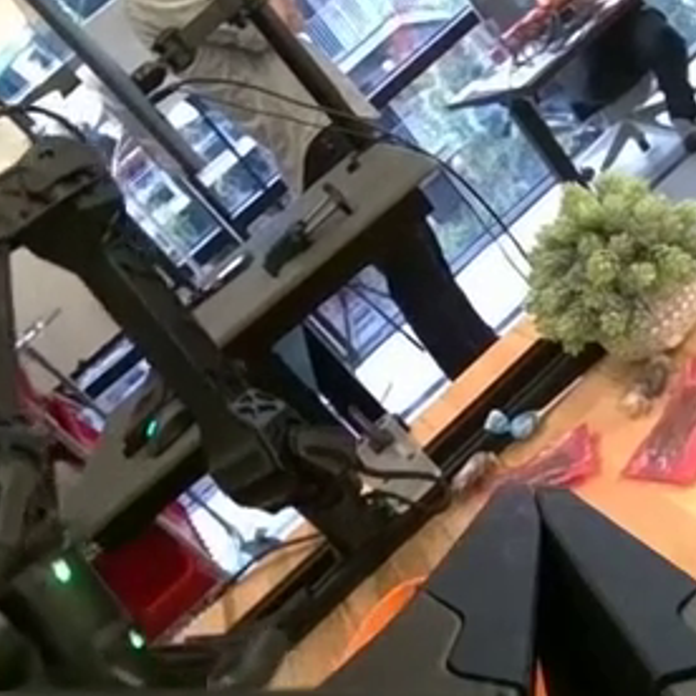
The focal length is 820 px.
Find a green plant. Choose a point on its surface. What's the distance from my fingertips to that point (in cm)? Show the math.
Where the fingertips would meet: at (545, 519), depth ≈ 10.9 cm
Green plant: at (626, 240), depth ≈ 58.7 cm
Forward = object depth - fingertip depth = 58.7 - 10.9 = 47.8 cm
Right of the fingertips ≈ 10.4 cm
Down from the fingertips ≈ -11.8 cm
Straight-line distance = √(forward² + right² + down²) = √(47.8² + 10.4² + (-11.8)²) = 50.3 cm
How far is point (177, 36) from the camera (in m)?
1.189
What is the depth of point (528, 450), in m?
0.675
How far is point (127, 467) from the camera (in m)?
1.214
